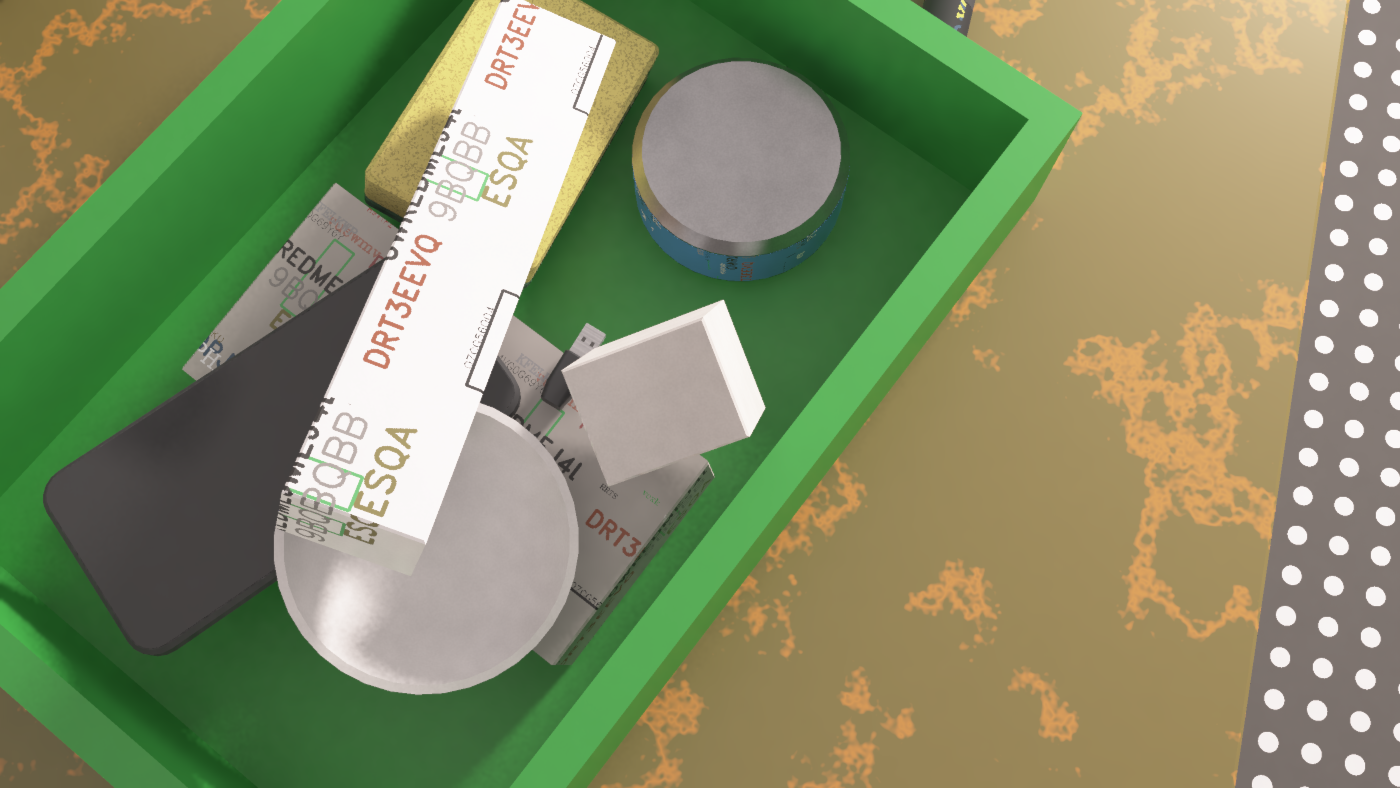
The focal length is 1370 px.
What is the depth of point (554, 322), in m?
0.546
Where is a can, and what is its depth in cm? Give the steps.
Position in the image: (740, 168)
Edges: (741, 58), (741, 280)
Size in pixels = 280 - 58 = 222 px
Actual size ~ 8.8 cm
Distance = focal length * actual size / size in pixels = 1370 * 8.8 / 222 = 54.3 cm
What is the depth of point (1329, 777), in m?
1.270
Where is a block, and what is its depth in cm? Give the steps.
Position in the image: (665, 393)
Edges: (641, 331), (689, 457)
Size in pixels = sqrt((689 - 641)**2 + (457 - 331)**2) = 135 px
Actual size ~ 4.2 cm
Distance = focal length * actual size / size in pixels = 1370 * 4.2 / 135 = 42.6 cm
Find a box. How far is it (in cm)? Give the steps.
Position in the image: (446, 294)
Edges: (386, 258), (513, 309)
Size in pixels = sqrt((513 - 386)**2 + (309 - 258)**2) = 137 px
Actual size ~ 4.2 cm
Distance = focal length * actual size / size in pixels = 1370 * 4.2 / 137 = 42.0 cm
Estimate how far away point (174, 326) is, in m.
0.546
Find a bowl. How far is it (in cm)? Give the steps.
Position in the image: (459, 580)
Edges: (313, 646), (568, 490)
Size in pixels = sqrt((568 - 313)**2 + (646 - 490)**2) = 299 px
Actual size ~ 9.7 cm
Distance = focal length * actual size / size in pixels = 1370 * 9.7 / 299 = 44.4 cm
